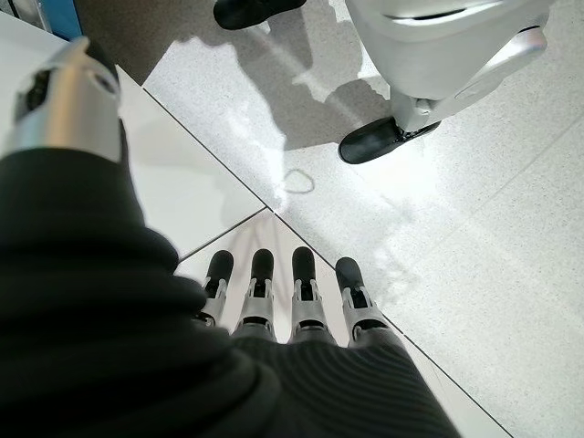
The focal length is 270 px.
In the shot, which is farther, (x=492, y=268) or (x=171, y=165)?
(x=492, y=268)

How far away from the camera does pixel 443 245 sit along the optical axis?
21.49 inches

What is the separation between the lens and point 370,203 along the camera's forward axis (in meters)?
0.558

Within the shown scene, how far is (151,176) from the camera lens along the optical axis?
0.888 ft

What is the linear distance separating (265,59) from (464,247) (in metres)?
0.548

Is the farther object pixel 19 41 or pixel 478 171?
pixel 478 171

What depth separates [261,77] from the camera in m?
0.555

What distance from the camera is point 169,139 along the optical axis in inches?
15.49

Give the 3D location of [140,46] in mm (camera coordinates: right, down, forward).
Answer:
(-277, -382, 589)

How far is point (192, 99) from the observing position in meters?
0.582

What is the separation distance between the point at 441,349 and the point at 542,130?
0.465 metres

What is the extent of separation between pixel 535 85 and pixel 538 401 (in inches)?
25.09

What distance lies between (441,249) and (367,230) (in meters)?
0.147

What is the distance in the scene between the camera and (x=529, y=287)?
1.736 ft

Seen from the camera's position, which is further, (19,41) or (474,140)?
(474,140)

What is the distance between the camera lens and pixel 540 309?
0.531 meters

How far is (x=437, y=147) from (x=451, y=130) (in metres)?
0.038

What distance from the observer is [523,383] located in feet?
1.828

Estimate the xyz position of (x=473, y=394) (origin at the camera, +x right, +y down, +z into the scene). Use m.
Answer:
(0.440, 0.372, 0.581)

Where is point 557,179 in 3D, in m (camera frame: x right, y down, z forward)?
(0.533, -0.079, 0.494)

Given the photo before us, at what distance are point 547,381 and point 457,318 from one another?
0.761ft
